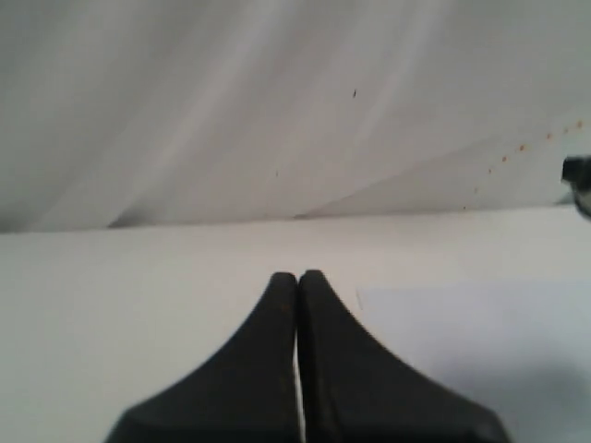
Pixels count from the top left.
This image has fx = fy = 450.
Input: How far does the TCP still need to travel forward to reach the level of the paper seen at (471, 342)?
Output: 280 mm
Input: How far should the hand move laterally to line up with the paper seen at (471, 342)?
Output: 176 mm to the right
